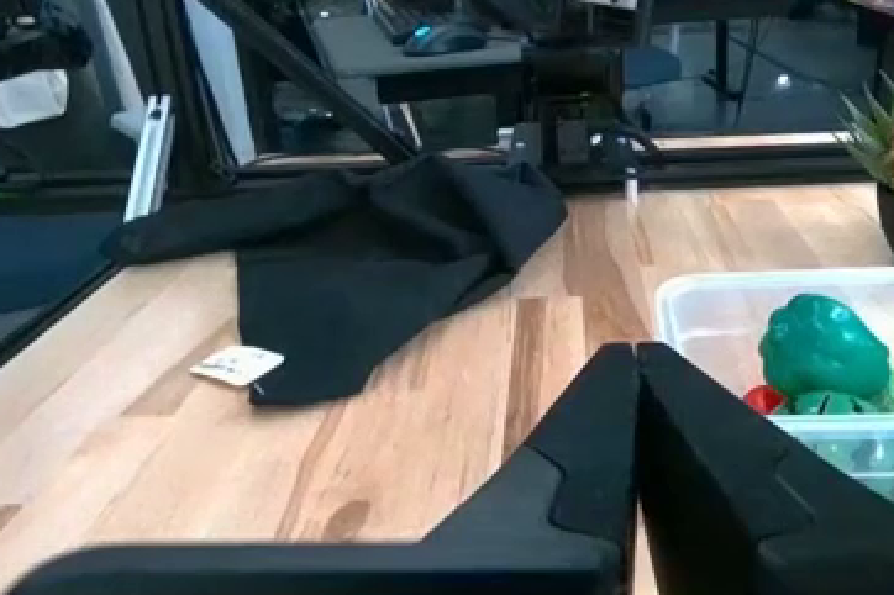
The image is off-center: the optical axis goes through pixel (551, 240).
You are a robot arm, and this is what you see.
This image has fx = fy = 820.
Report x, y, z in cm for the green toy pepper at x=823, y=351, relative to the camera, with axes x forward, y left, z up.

(33.7, -10.9, -4.5)

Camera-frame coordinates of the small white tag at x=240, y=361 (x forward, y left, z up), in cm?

(48.2, 19.1, -7.1)

